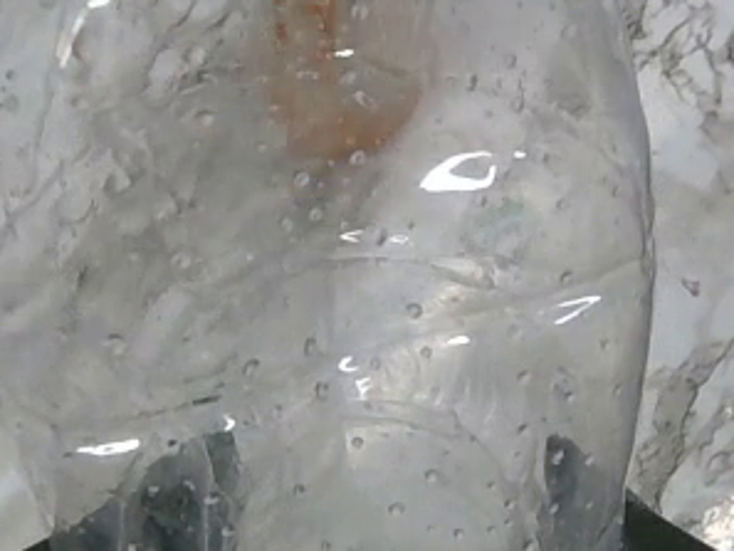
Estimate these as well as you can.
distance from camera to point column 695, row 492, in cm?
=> About 36.6 centimeters
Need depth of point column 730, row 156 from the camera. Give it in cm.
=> About 42.5 centimeters
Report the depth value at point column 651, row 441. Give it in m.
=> About 0.373 meters
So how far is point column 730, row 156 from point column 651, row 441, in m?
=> About 0.138 meters
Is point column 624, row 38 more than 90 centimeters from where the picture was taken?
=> No
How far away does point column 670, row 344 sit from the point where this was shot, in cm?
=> About 38.9 centimeters
